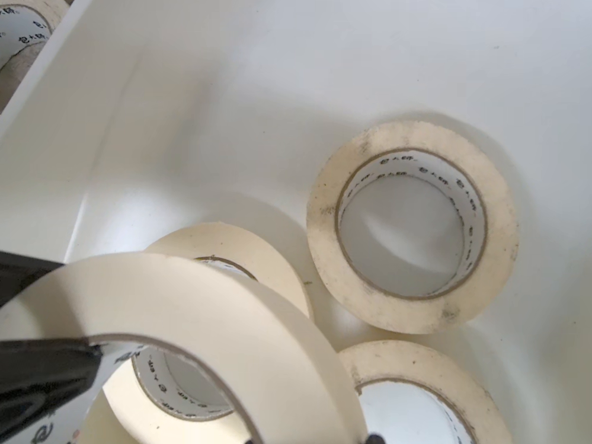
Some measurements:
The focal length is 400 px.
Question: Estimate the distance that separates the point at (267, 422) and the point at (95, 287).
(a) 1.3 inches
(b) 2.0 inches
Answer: b

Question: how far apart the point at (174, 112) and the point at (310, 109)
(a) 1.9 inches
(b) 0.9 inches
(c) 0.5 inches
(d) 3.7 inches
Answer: d

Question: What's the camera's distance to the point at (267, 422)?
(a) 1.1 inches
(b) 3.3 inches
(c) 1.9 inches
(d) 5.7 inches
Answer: b

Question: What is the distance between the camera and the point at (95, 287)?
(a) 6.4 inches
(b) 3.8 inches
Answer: b

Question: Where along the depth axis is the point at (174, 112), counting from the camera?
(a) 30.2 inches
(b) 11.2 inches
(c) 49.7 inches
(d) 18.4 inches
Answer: b

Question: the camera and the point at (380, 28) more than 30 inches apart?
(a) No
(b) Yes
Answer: a

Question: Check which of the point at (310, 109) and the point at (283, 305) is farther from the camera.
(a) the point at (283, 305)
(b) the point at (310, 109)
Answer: b

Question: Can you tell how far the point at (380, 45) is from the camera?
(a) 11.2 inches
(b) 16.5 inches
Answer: a

